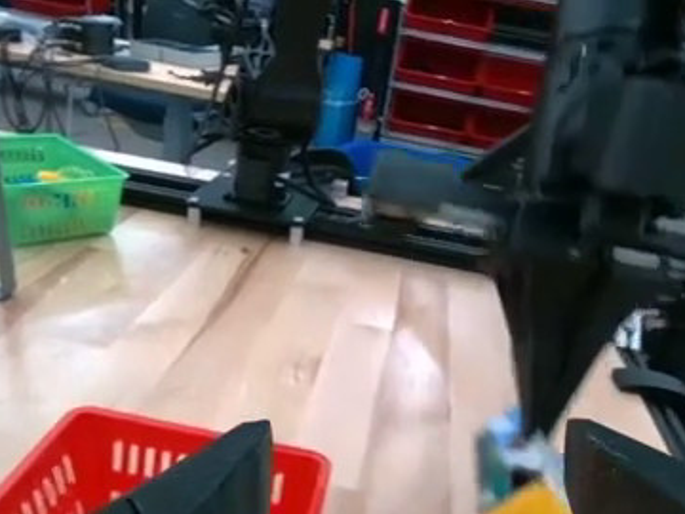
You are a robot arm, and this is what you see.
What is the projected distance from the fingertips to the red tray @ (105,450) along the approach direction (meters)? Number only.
0.135

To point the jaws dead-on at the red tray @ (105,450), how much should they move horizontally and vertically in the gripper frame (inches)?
left by 4.8, down by 3.0

